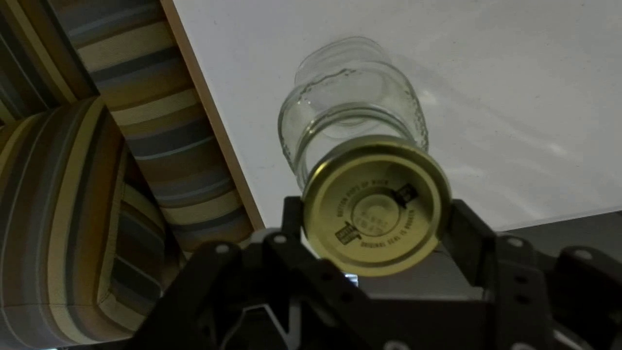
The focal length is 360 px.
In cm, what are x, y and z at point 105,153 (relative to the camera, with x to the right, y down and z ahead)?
(-26.2, -3.0, 45.6)

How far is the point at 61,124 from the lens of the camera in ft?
1.684

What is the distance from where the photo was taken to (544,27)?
288 millimetres

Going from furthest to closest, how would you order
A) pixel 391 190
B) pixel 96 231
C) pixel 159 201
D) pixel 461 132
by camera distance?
pixel 159 201 > pixel 96 231 > pixel 461 132 > pixel 391 190

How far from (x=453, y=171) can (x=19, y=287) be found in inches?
19.27

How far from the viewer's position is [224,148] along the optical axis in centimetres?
38.9

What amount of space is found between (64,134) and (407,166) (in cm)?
51.3

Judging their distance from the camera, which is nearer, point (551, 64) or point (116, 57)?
point (551, 64)

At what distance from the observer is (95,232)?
402 mm

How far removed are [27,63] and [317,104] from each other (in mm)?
616

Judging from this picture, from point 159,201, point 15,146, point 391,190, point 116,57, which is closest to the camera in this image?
point 391,190

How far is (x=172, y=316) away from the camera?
3.35 inches

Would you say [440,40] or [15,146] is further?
[15,146]

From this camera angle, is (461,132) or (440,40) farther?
(461,132)

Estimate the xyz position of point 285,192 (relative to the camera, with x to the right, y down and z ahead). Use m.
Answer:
(-0.028, 0.017, 0.378)

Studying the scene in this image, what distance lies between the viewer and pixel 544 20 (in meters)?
0.285

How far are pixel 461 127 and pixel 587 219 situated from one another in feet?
0.600

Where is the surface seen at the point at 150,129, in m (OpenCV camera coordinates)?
(-0.179, -0.053, 0.399)

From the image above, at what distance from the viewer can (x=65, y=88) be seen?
1.915 feet

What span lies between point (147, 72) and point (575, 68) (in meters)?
0.400

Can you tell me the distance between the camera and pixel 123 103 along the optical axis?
0.391 meters

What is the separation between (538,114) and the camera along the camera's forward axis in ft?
1.059

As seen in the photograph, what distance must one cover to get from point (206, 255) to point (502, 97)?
1.000ft
